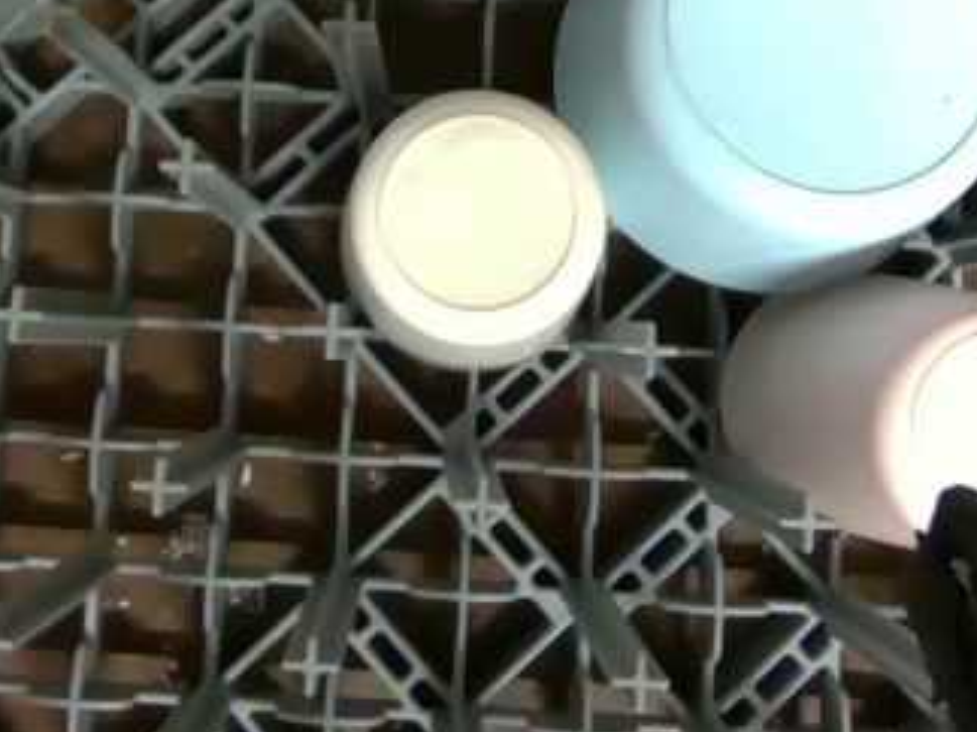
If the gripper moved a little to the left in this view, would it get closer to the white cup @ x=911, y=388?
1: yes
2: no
2
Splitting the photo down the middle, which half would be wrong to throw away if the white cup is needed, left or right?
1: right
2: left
1
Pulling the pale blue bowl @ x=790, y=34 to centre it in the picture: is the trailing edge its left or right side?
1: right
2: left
1
